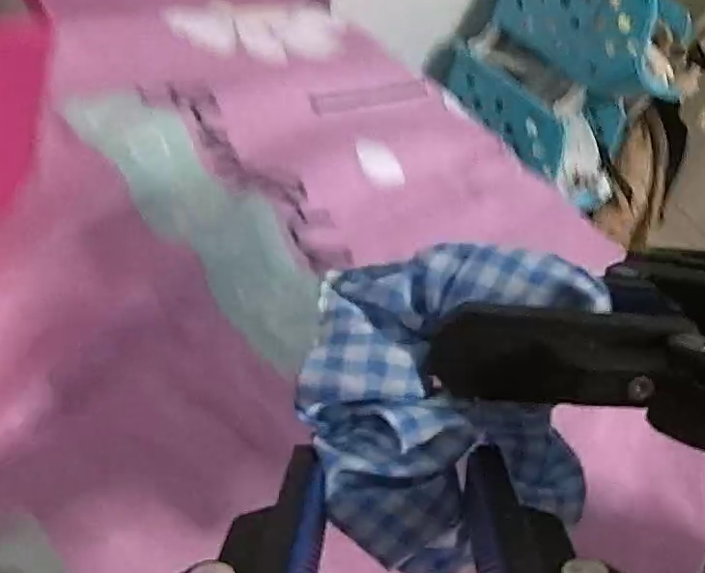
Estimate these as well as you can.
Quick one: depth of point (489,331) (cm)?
Roughly 10.5 cm.

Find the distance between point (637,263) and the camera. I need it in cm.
Somewhere near 14.9 cm.

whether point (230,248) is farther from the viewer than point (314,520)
yep

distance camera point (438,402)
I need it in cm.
Maybe 11.3 cm.

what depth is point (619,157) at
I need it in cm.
Its depth is about 100.7 cm.

